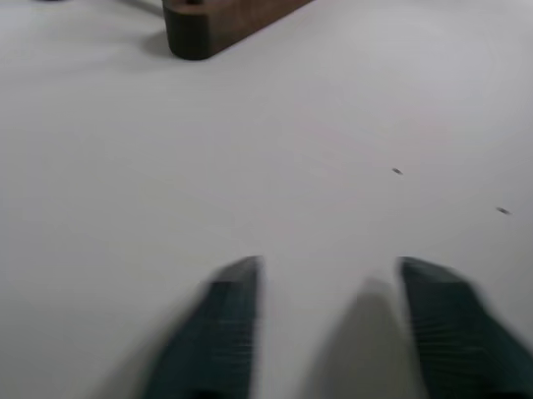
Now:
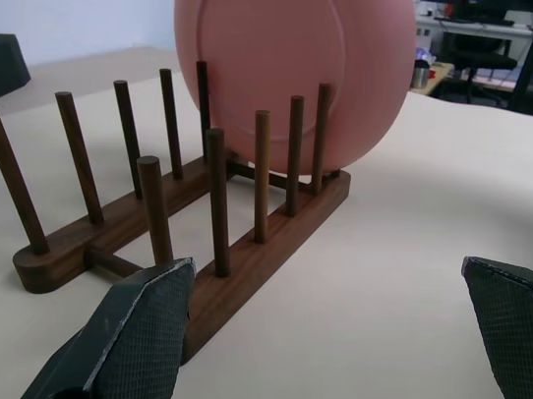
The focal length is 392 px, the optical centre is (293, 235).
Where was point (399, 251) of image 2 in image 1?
out of view
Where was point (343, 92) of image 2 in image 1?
out of view
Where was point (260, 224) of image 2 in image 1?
out of view
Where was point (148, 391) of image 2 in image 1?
on the gripper
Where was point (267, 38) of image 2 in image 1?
out of view
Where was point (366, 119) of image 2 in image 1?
out of view
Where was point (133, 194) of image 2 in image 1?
out of view
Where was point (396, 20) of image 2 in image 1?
out of view
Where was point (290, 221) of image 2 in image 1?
out of view
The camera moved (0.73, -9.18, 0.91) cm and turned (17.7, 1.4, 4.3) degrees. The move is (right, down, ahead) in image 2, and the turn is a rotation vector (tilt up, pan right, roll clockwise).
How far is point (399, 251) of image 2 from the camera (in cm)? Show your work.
Same point in image 1: out of view, so can't triangulate
Estimated depth: about 26.2 cm
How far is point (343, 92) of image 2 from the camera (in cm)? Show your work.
Same point in image 1: out of view, so can't triangulate
Estimated depth: about 24.8 cm
